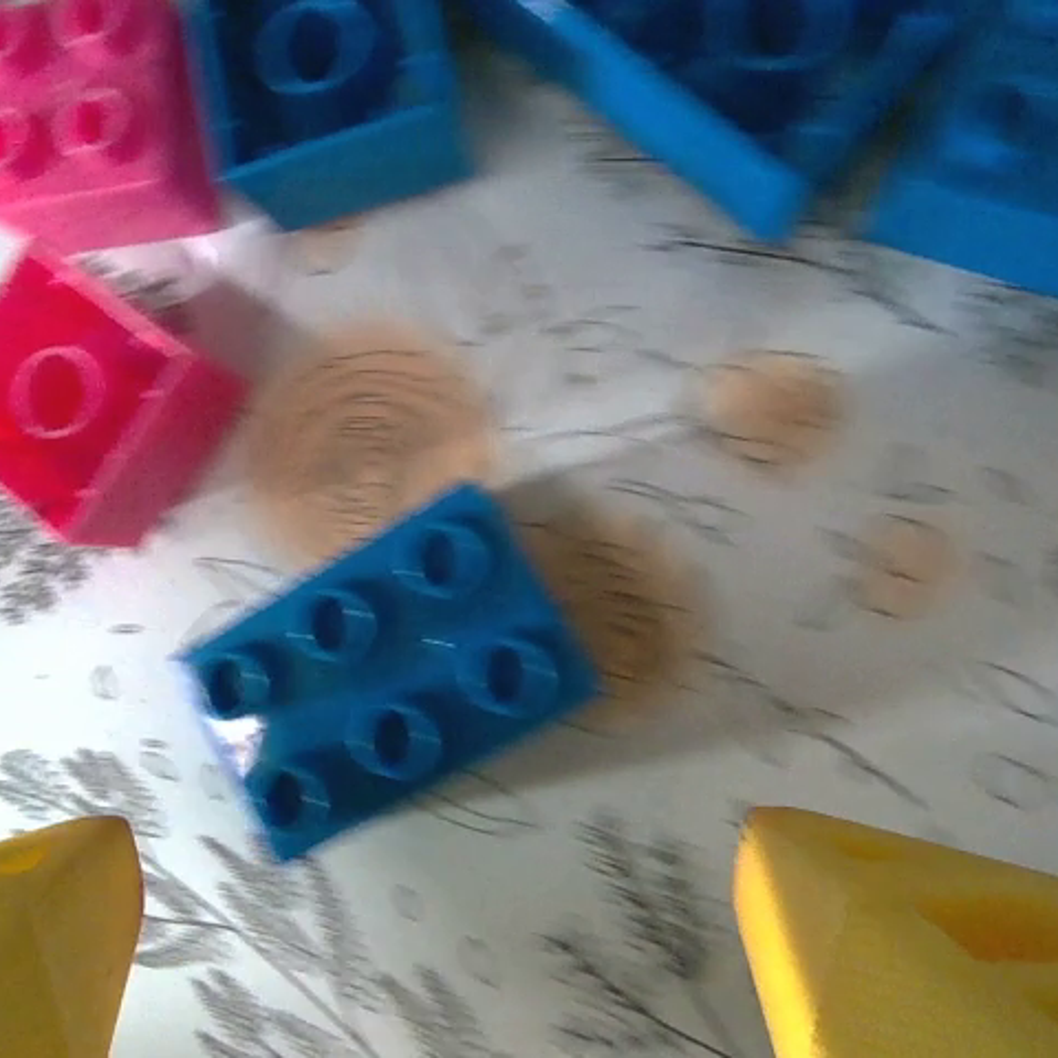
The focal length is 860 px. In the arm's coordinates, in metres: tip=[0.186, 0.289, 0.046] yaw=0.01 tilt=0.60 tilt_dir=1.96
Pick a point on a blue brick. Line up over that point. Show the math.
Blue brick: at (424, 651)
Spot straight below the gripper: (489, 798)
Offset right in the picture ~ -0.004 m
Offset up in the picture ~ 0.022 m
Picture right, in the arm's axes = (cos(yaw), sin(yaw)) = (cos(0.01), sin(0.01)) = (1.000, 0.010)
Picture up, in the arm's axes = (-sin(yaw), cos(yaw)) = (-0.010, 1.000)
Move = offset right * picture right + offset up * picture up = -0.004 * (1.000, 0.010) + 0.022 * (-0.010, 1.000) = (-0.004, 0.022) m
Goal = tip + move = (0.186, 0.289) + (-0.004, 0.022) = (0.182, 0.311) m
Distance to move = sqrt((-0.004)**2 + 0.022**2) = 0.022 m
Lined up to begin with (within 0.02 m)? 0.022 >= 0.02, so no
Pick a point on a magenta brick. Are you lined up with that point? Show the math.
Magenta brick: at (95, 417)
Spot straight below the gripper: (489, 798)
Offset right in the picture ~ -0.048 m
Offset up in the picture ~ 0.054 m
Picture right, in the arm's axes = (cos(yaw), sin(yaw)) = (cos(0.01), sin(0.01)) = (1.000, 0.010)
Picture up, in the arm's axes = (-sin(yaw), cos(yaw)) = (-0.010, 1.000)
Move = offset right * picture right + offset up * picture up = -0.048 * (1.000, 0.010) + 0.054 * (-0.010, 1.000) = (-0.049, 0.054) m
Goal = tip + move = (0.186, 0.289) + (-0.049, 0.054) = (0.137, 0.343) m
Distance to move = sqrt((-0.049)**2 + 0.054**2) = 0.073 m
Lined up (within 0.02 m)? 0.073 >= 0.02, so no
